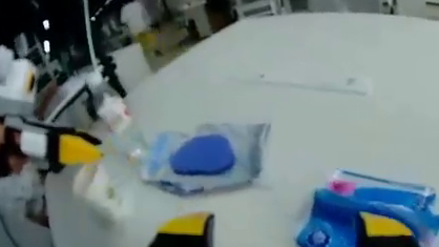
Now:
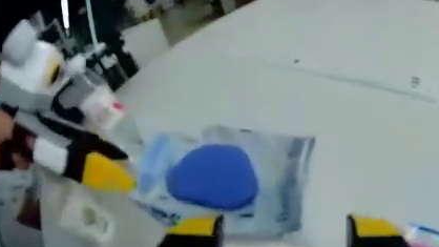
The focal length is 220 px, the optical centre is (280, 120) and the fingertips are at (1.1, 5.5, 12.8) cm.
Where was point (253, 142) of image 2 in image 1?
[231, 131]
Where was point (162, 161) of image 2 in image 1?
[165, 151]
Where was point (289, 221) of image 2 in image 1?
[256, 173]
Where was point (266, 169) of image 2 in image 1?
[240, 146]
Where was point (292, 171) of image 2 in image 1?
[257, 144]
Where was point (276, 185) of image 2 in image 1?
[247, 154]
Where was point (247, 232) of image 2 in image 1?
[227, 184]
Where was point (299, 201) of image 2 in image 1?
[260, 158]
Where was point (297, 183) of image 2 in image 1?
[260, 150]
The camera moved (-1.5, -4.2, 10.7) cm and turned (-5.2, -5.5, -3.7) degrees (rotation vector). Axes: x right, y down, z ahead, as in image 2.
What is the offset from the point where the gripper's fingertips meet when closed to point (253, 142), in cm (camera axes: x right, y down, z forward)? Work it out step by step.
Match in image 1: (231, 131)
Lens distortion: small
Without the rotation = (231, 131) rotated by (5.2, 5.5, 3.7) degrees = (253, 109)
Shift in y = 109 - 142 = -33 px
Pixels from centre = 109 - 120 = -11 px
Depth = (focal length × move down - pixels from centre × move ahead) / shift = (220 × (-4.2) - (-11) × 10.7) / (-33) = (-924 - (-117.7)) / (-33) = -806.3 / (-33) = 24.4 cm
Right of the camera = (x - centre x) × depth / focal length = (253 - 280) × 24.4 / 220 = -3.0 cm
Down from the camera = (y - centre y) × depth / focal length = (142 - 120) × 24.4 / 220 = 2.4 cm
From the fingertips = (right, down, depth) - fingertips = (-3.0, 2.4, 24.4) - (1.1, 5.5, 12.8) = (-4.1, -3.1, 11.6) cm
Between the fingers? no
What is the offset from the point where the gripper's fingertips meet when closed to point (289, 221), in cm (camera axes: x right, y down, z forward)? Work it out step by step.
Match in image 1: (256, 173)
Lens distortion: too large to triangulate
Depth by eye ≈ 15.7 cm
Right of the camera ≈ 0.7 cm
Down from the camera ≈ 7.8 cm
From the fingertips = (right, down, depth) - fingertips = (0.7, 7.8, 15.7) - (1.1, 5.5, 12.8) = (-0.4, 2.3, 2.9) cm
Between the fingers? no
